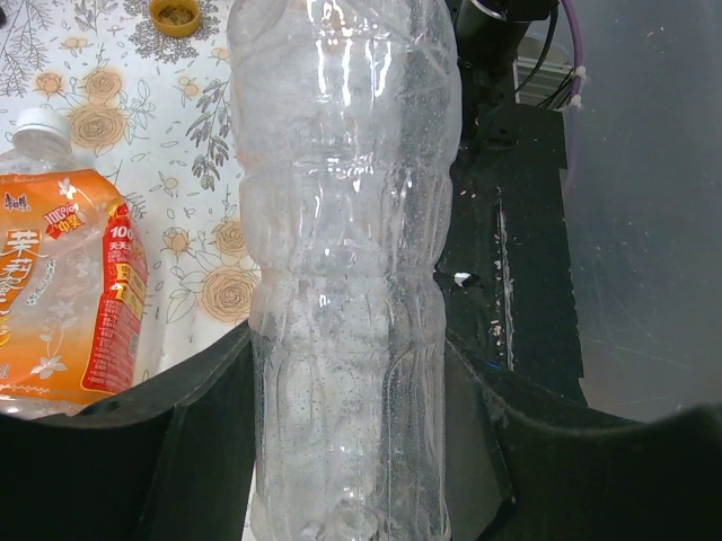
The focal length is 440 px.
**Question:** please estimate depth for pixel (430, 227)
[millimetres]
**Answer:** approx. 112 millimetres

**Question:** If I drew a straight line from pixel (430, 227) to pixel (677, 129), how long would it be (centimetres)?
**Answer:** approx. 44.2 centimetres

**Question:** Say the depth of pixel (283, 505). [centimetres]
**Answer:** approx. 11.0 centimetres

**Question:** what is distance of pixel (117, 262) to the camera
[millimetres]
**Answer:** approx. 240 millimetres

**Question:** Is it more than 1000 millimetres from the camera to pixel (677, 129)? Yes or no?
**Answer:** no

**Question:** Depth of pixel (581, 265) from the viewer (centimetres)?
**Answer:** approx. 34.5 centimetres

